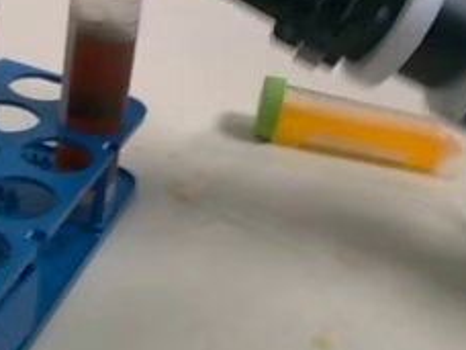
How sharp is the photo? Quite blurry and soft.
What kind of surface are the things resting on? They are on a pale, off-white flat surface with a few faint marks.
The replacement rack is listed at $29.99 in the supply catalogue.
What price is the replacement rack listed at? $29.99
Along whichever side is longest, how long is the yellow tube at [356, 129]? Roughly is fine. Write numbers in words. Four inches
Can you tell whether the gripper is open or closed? No, the dark part at the top edge is too blurry and cut off to tell whether it is open or closed.
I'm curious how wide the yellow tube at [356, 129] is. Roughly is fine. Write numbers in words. One inch
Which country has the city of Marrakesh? Marrakesh is in Morocco.
